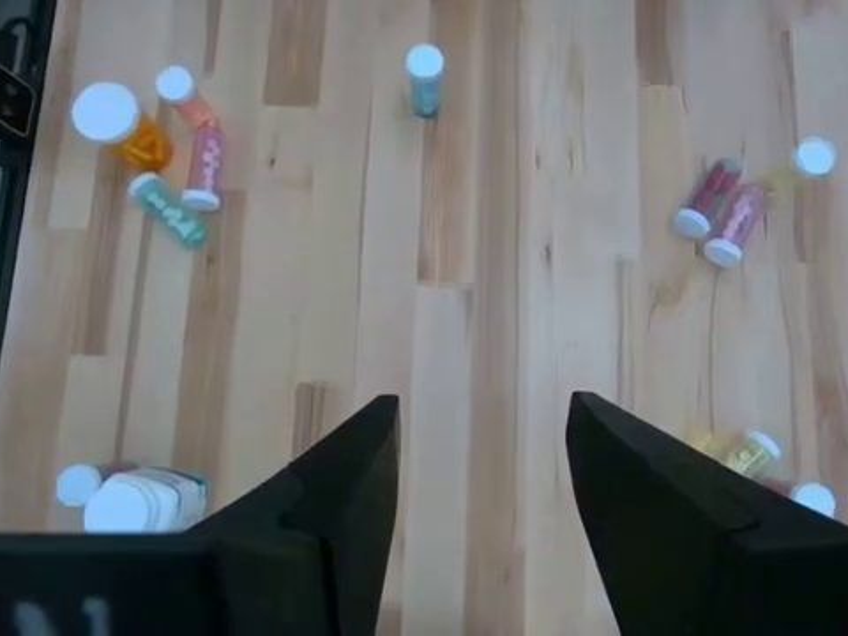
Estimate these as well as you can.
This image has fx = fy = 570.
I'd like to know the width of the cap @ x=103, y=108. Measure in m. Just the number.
0.049
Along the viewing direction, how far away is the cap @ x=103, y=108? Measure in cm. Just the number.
39.8
